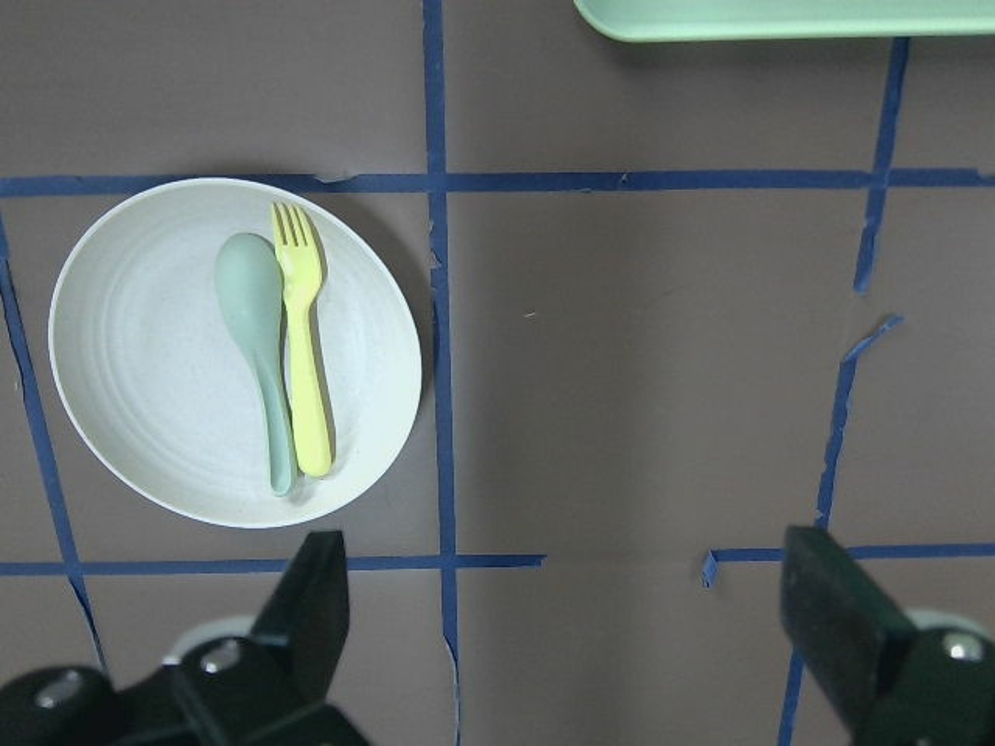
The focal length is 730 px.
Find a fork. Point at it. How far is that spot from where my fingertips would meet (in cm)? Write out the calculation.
Where the fingertips would meet: pixel (562, 547), depth ≈ 15.9 cm
Fork: pixel (307, 352), depth ≈ 40.9 cm
Forward = object depth - fingertip depth = 40.9 - 15.9 = 25.0 cm
Right of the fingertips ≈ -12.6 cm
Down from the fingertips ≈ -4.9 cm
Distance = √(forward² + right² + down²) = √(25.0² + (-12.6)² + (-4.9)²) = 28.4 cm
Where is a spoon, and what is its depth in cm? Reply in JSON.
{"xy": [260, 352], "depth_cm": 40.9}
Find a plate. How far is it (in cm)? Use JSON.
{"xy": [146, 364], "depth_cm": 42.0}
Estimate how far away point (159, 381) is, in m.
0.42
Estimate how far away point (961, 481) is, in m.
0.46
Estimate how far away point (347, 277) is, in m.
0.40
